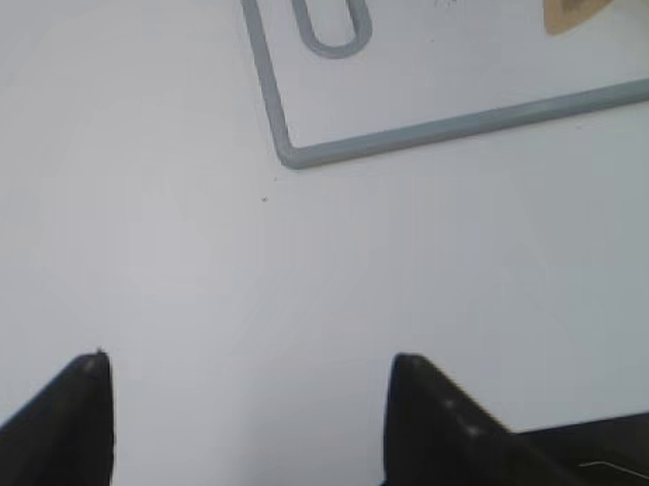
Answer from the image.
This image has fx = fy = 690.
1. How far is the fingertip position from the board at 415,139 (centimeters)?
Something like 27.2 centimeters.
